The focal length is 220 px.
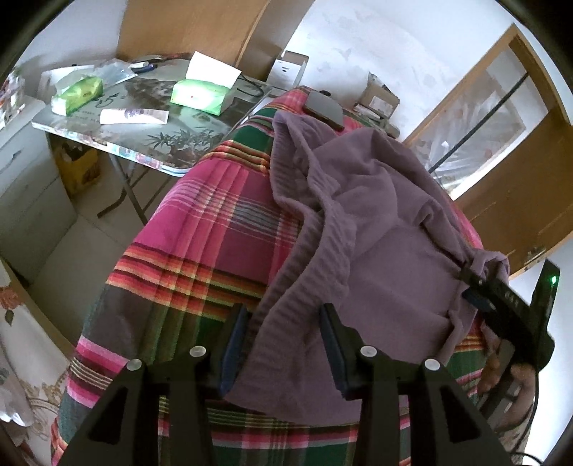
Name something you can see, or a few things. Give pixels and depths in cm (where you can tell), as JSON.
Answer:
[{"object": "plaid bed", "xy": [222, 229], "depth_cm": 14.7}, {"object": "glass door", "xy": [476, 118]}]

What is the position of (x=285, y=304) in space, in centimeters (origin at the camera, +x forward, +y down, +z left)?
(11.9, 2.9, -0.1)

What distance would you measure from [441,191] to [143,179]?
1065 mm

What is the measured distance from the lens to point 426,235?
26.4cm

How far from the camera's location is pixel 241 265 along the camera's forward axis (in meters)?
0.142

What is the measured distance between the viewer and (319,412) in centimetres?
11.3

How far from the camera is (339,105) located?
393mm

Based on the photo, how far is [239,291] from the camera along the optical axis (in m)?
0.134

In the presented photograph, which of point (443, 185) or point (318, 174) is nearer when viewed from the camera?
point (318, 174)

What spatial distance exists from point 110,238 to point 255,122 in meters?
0.852

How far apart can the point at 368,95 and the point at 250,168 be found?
3.902 ft

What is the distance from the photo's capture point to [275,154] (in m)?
0.199

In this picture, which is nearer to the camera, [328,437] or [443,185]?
[328,437]

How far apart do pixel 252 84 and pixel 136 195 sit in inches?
25.23

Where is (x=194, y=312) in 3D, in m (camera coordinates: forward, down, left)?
(0.116, 0.035, 0.052)

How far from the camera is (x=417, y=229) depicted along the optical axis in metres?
0.256

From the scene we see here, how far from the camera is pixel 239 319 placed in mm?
104

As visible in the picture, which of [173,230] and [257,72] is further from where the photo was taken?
[257,72]
